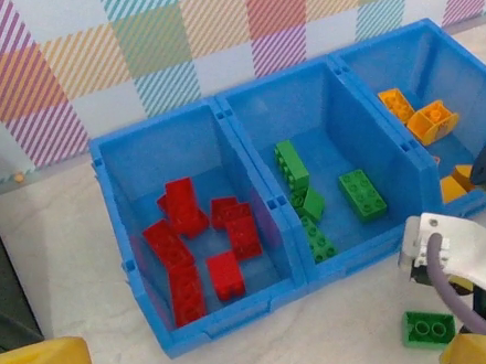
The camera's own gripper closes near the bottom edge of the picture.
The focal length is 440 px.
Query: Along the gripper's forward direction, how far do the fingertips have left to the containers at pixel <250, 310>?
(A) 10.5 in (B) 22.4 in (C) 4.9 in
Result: A
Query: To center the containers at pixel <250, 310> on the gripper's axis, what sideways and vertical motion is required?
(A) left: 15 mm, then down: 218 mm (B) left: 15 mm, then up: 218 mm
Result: A
